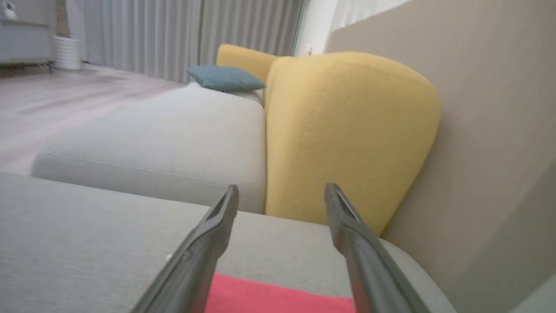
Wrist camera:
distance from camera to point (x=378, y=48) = 79.9 cm
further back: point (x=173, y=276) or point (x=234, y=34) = point (x=234, y=34)
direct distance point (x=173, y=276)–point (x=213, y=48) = 380.3 cm
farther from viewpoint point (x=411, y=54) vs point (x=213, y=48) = point (x=213, y=48)
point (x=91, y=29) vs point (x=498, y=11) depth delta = 257.9 cm
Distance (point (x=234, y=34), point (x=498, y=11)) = 345.1 cm
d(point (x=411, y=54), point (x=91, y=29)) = 425.1 cm
